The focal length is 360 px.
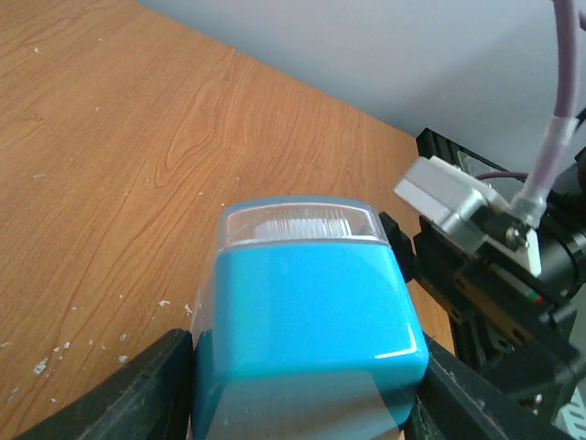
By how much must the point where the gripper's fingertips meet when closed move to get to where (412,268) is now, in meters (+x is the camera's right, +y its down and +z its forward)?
(0.091, 0.001, 0.175)

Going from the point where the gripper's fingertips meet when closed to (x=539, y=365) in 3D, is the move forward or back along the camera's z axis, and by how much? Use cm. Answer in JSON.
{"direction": "forward", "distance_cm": 6.4}

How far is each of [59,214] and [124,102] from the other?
0.160 meters

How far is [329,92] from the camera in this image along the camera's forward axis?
0.616 metres

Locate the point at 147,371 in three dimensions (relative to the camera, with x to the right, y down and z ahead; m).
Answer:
(-0.027, 0.029, 0.069)

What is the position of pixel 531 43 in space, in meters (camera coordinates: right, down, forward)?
(0.354, -0.260, 0.519)

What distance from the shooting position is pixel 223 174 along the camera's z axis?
1.203 ft

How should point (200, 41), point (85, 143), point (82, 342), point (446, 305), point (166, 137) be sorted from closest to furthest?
point (82, 342)
point (446, 305)
point (85, 143)
point (166, 137)
point (200, 41)

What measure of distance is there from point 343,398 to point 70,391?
0.666 ft

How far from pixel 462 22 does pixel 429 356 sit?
587 millimetres

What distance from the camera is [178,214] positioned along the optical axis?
31.2 centimetres

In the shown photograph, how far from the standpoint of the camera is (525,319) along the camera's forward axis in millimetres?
172

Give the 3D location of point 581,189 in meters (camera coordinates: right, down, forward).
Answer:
(0.170, -0.018, 0.206)

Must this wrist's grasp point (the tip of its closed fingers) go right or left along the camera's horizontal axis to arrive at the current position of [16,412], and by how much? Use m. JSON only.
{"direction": "left", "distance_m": 0.148}

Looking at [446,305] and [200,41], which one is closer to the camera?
[446,305]

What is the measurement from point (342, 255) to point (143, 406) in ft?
0.154

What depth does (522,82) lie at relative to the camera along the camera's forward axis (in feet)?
1.838

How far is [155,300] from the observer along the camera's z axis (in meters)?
0.258

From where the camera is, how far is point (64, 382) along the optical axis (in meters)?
0.206

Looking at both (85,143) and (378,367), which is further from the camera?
(85,143)

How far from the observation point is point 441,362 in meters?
0.071

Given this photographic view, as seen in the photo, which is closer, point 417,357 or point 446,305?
point 417,357

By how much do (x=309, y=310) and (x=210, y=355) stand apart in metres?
0.021

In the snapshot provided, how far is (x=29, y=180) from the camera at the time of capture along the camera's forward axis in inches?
10.85

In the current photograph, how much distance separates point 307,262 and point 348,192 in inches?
14.60

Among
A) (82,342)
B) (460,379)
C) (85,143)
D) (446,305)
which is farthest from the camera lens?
(85,143)

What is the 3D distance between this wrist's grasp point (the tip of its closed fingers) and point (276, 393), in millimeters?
29
